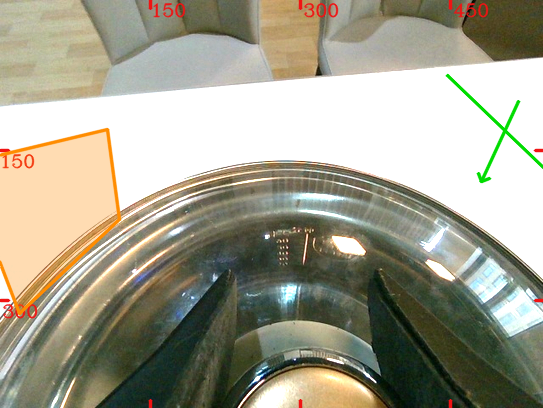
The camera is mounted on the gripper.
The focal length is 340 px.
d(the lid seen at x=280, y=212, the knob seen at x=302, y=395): 0.12 m
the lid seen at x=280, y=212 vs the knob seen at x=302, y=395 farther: The lid
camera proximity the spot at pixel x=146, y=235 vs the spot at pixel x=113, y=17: The spot at pixel x=146, y=235
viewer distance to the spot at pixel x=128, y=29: 0.98 m
